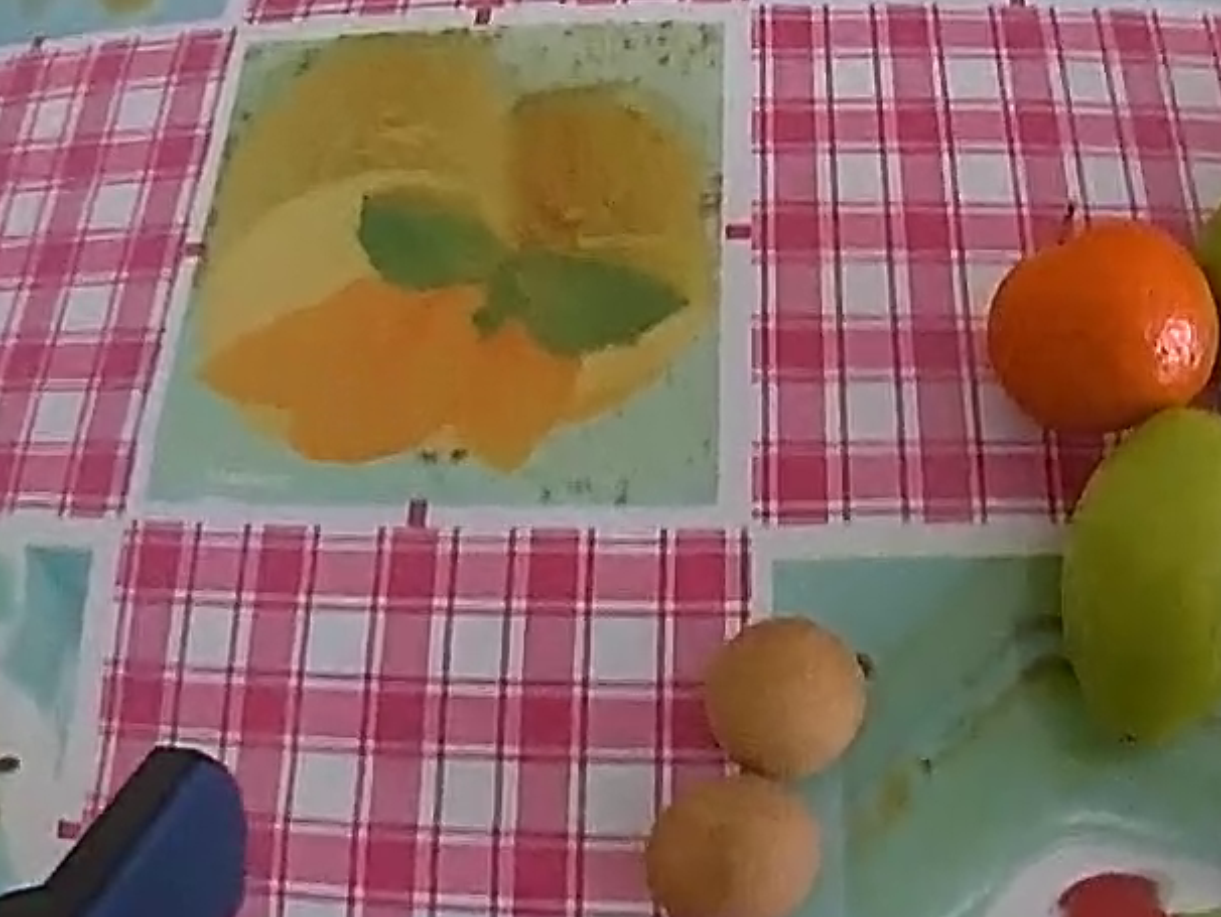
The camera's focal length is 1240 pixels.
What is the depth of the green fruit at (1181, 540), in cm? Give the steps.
Physical size: about 5.4 cm
Edge pixels: (1128, 740), (1215, 415)
Size in the image = sqrt((1215 - 1128)^2 + (740 - 415)^2) = 336 px
Depth = focal length * physical size / size in the image = 1240 * 5.4 / 336 = 19.9 cm
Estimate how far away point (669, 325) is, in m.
0.236
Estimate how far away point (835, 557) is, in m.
0.216
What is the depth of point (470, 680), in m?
0.207
